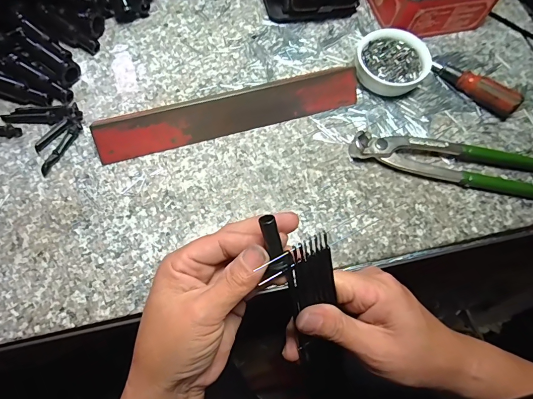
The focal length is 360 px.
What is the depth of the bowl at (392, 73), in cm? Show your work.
Edge pixels: (355, 62), (432, 62)
Real span ≈ 8.0 cm
Apparent span = 432 - 355 = 77 px
Depth = focal length * real span / apparent span = 360 * 8.0 / 77 = 37.4 cm
